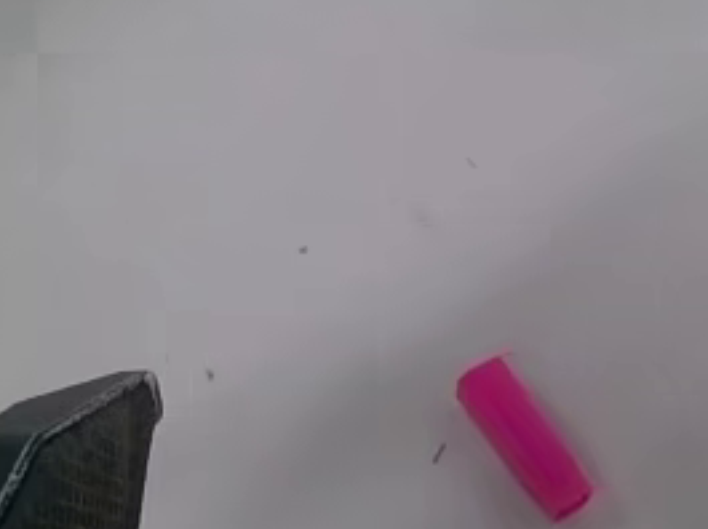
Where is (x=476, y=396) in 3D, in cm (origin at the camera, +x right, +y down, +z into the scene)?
(2.3, 2.5, 19.8)

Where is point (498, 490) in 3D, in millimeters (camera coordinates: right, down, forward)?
(27, 43, 198)

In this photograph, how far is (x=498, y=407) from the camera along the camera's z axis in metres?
0.195

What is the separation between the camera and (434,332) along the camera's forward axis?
22.1 cm

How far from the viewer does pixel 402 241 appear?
23.6cm

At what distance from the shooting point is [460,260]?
23.2 cm

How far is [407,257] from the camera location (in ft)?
0.765

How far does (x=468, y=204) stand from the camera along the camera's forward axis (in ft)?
0.795

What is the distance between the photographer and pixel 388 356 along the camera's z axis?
217 mm

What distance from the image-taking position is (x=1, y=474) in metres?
0.071

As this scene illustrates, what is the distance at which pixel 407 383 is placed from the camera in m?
0.213
